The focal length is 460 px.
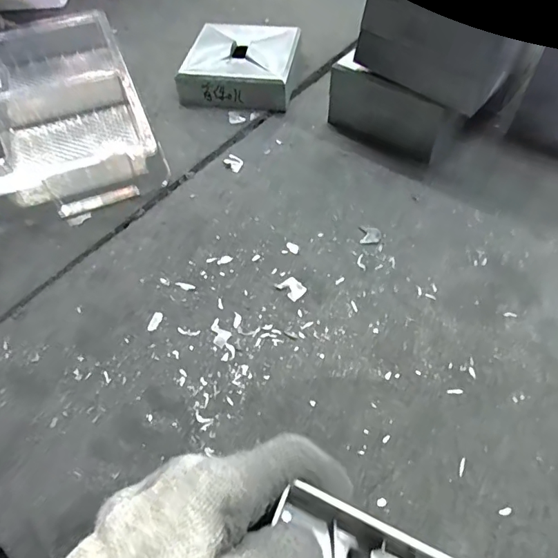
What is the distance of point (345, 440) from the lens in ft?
1.04

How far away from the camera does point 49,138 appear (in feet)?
1.77

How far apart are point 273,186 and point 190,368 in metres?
0.21

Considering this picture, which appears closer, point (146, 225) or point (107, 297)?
point (107, 297)

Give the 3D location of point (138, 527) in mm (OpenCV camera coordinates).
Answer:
(-64, 113, 210)

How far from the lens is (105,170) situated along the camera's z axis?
454 mm

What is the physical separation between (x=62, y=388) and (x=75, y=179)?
0.20 metres

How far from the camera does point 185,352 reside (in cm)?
36.5

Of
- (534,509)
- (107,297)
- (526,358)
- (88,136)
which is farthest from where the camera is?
(88,136)

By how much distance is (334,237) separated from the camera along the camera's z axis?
16.97 inches

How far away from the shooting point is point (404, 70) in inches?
17.59

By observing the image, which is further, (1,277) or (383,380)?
(1,277)

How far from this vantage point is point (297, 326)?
1.230 ft

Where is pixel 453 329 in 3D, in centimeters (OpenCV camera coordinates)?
(13.9, 4.0, 36.8)

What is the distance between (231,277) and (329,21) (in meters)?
0.48

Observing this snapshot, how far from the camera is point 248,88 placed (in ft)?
1.76

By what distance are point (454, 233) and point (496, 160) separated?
12.0 cm

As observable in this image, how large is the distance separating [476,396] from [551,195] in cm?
23.8

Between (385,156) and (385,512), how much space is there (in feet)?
1.15

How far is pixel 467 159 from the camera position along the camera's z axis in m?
0.49

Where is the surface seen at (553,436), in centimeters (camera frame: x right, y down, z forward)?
(18.7, 10.7, 31.5)

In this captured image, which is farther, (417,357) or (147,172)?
(147,172)

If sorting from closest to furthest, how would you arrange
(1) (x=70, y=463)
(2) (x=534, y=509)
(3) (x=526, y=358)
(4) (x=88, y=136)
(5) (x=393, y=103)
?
(2) (x=534, y=509) < (1) (x=70, y=463) < (3) (x=526, y=358) < (5) (x=393, y=103) < (4) (x=88, y=136)
